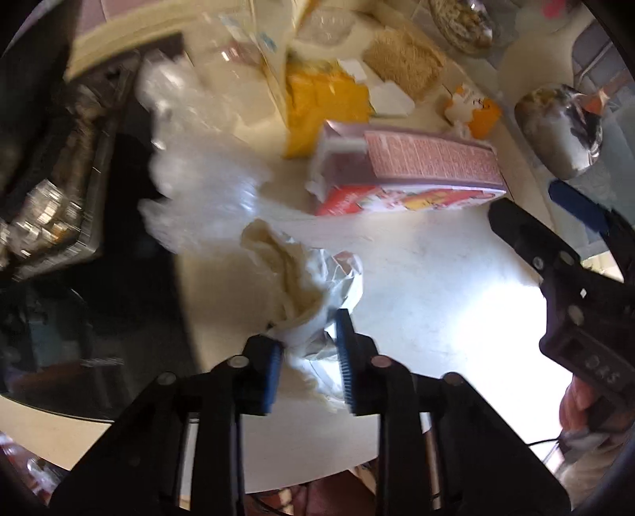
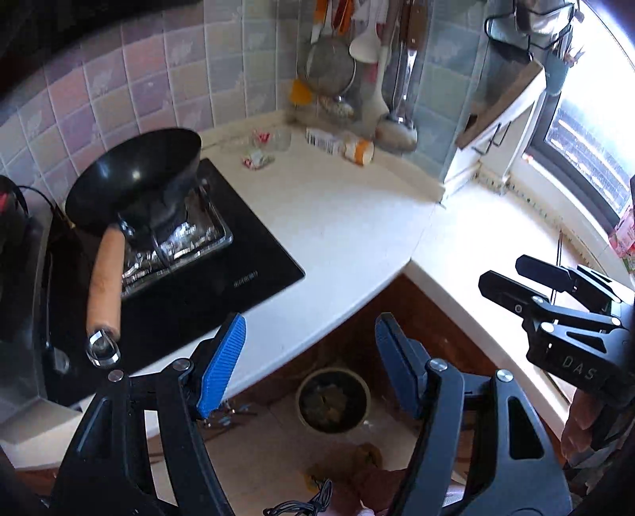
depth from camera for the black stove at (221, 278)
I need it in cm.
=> 32.0 cm
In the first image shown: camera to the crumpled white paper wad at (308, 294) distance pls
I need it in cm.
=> 11.0 cm
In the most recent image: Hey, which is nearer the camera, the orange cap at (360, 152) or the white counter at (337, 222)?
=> the white counter
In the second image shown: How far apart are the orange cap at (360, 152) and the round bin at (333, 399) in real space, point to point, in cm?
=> 80.6 cm
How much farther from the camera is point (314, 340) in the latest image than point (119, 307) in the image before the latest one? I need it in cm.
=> 19.1 cm
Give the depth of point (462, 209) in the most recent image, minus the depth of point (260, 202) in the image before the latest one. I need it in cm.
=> 31.7 cm
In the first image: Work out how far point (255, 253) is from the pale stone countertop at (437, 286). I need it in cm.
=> 13.0 cm
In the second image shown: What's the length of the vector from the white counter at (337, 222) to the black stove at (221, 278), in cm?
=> 20.9 cm
